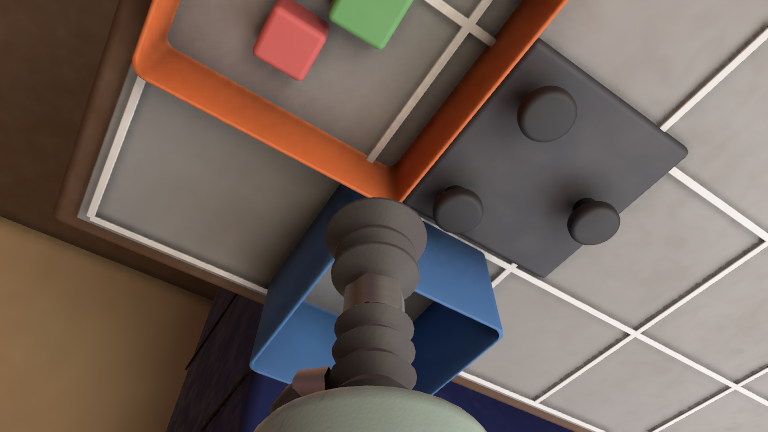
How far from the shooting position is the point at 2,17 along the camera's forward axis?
100.9cm

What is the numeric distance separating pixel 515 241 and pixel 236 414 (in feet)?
1.38

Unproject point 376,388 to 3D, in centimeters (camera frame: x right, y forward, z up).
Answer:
(-0.1, 7.0, -2.4)

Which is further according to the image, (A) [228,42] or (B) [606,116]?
(B) [606,116]

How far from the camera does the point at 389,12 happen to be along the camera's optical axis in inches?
11.20

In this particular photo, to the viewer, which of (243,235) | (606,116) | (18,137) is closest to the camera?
(606,116)

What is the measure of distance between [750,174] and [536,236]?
161 mm

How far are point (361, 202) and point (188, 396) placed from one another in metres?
1.01

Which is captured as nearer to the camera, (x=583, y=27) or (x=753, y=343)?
(x=583, y=27)

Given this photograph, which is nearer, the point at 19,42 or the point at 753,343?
the point at 753,343

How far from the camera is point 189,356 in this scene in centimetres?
133.8

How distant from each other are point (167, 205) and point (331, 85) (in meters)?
0.17

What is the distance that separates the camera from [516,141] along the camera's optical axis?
1.152 ft

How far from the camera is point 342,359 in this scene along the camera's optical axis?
89mm

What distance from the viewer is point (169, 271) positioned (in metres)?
1.43

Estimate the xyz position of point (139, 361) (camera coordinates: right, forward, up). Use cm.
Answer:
(-60.6, 125.4, -36.1)

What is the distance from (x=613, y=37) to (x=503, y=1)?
0.07 m

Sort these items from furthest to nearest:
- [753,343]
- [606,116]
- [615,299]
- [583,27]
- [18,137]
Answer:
[18,137], [753,343], [615,299], [606,116], [583,27]

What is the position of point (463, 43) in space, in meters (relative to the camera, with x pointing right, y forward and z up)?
(0.050, 0.318, 0.108)

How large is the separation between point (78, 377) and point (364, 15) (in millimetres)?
1203

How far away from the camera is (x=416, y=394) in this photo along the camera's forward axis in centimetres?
7.0

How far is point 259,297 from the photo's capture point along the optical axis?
46.2 centimetres

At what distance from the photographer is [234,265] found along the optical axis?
433mm
